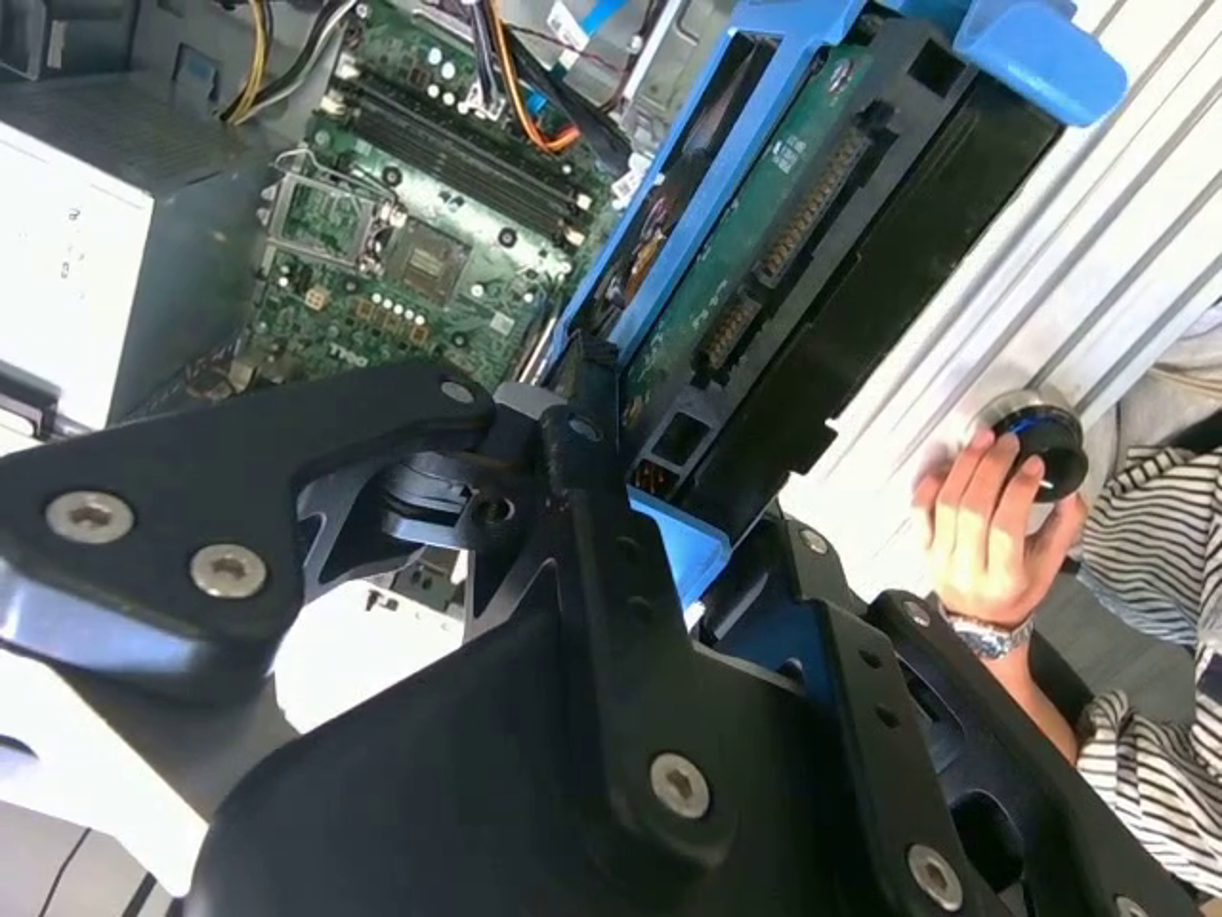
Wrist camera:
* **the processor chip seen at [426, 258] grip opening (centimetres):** 4.2
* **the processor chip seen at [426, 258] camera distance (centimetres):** 46.4
